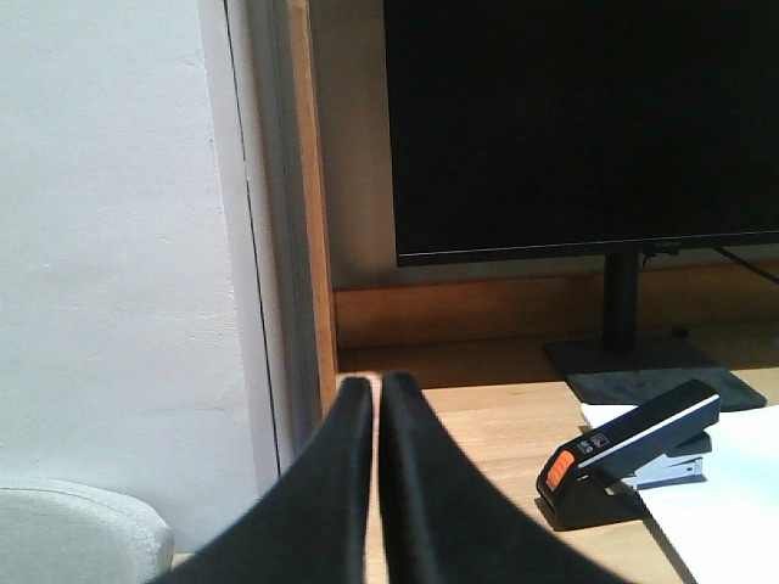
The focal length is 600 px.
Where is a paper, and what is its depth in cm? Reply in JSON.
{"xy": [721, 522], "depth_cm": 43.1}
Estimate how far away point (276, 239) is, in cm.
64.0
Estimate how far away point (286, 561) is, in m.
0.060
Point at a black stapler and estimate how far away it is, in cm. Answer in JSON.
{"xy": [579, 481], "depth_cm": 43.8}
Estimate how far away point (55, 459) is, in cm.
55.2
